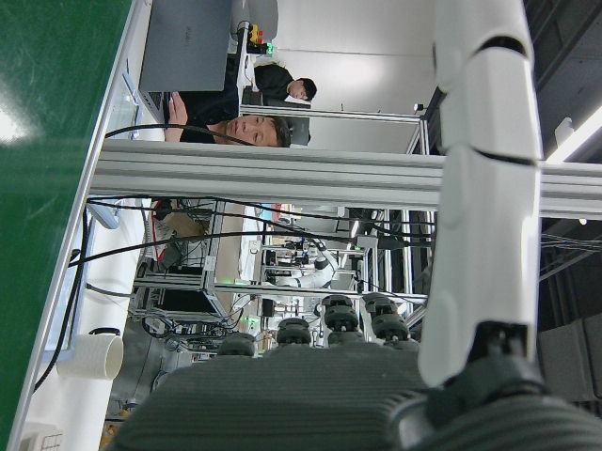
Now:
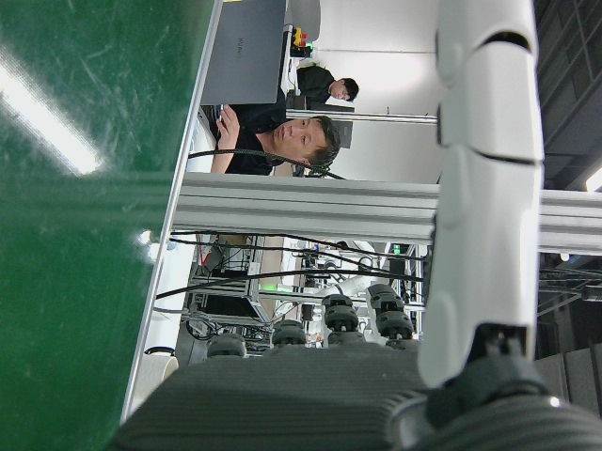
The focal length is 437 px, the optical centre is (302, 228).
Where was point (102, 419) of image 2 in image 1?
[14, 329]
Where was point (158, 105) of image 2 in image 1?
[73, 56]
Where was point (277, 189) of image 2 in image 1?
[206, 155]
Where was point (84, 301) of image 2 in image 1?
out of view
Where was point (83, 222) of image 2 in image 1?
out of view
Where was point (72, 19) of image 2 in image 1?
out of view
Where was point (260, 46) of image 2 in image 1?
[207, 35]
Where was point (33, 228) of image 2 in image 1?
out of view
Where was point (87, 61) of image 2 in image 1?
out of view
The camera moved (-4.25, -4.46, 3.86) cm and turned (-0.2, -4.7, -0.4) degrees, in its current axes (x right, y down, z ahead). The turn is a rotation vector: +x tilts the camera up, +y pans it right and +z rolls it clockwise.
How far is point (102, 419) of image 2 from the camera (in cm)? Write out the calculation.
Match in image 1: (14, 329)
Lens distortion: small
Without the rotation = (14, 329) rotated by (0.2, 4.7, 0.4) degrees = (62, 321)
Parallax in y = 321 - 419 = -98 px
Pixels from centre = 321 - 228 = 93 px
Depth = (focal length * move down - pixels from centre * move ahead) / parallax = (437 * (-4.46) - 93 * 3.86) / (-98) = (-1949.02 - 358.98) / (-98) = -2308 / (-98) = 23.6 cm
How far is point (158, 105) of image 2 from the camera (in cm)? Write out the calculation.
Match in image 1: (73, 56)
Lens distortion: small
Without the rotation = (73, 56) rotated by (0.2, 4.7, 0.4) degrees = (118, 59)
Parallax in y = 59 - 105 = -46 px
Pixels from centre = 59 - 228 = -169 px
Depth = (focal length * move down - pixels from centre * move ahead) / parallax = (437 * (-4.46) - (-169) * 3.86) / (-46) = (-1949.02 - (-652.34)) / (-46) = -1296.68 / (-46) = 28.2 cm
